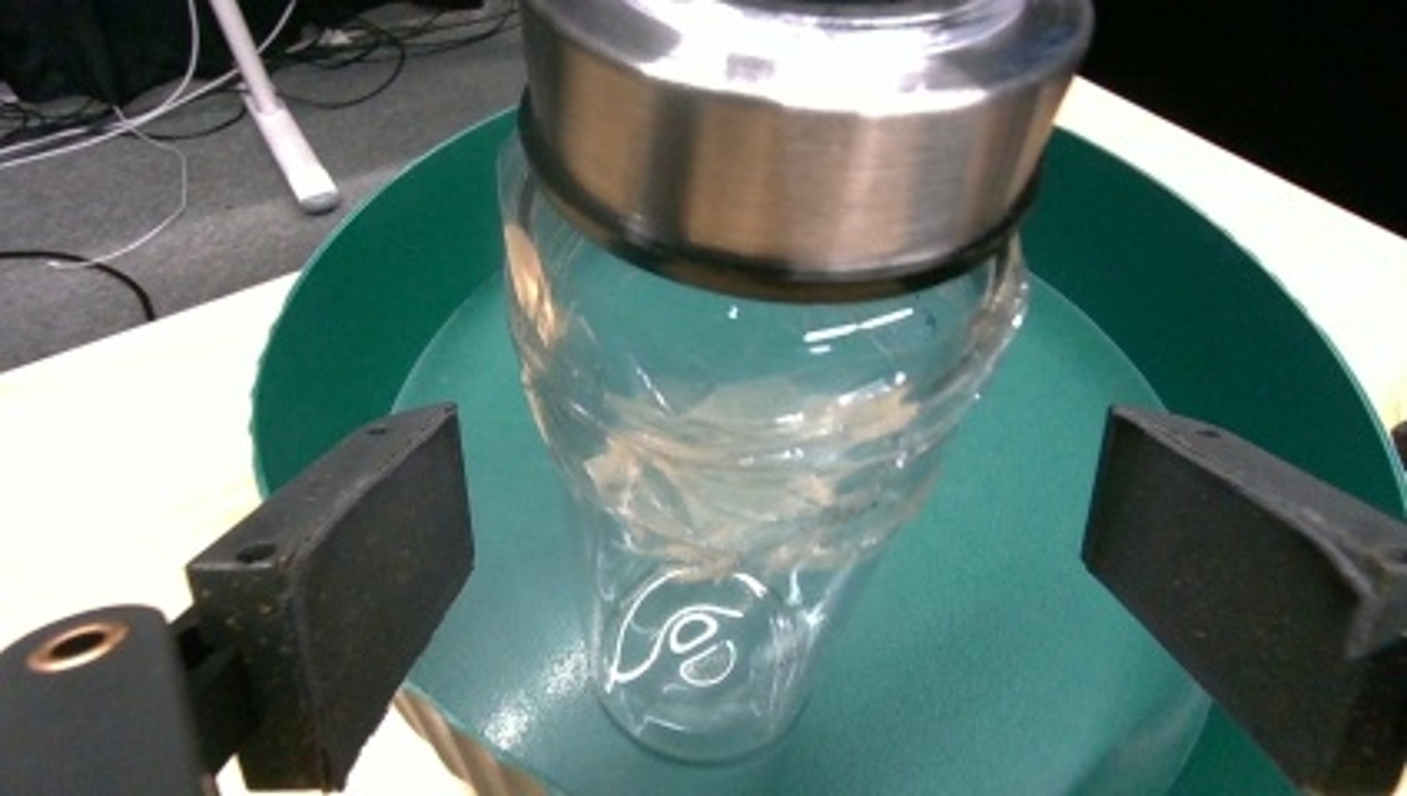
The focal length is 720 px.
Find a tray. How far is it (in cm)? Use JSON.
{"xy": [1000, 684], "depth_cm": 19.4}
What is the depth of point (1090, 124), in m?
0.443
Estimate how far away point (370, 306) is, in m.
0.224
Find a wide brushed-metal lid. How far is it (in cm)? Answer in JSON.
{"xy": [774, 140], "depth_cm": 5.1}
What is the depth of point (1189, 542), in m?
0.079
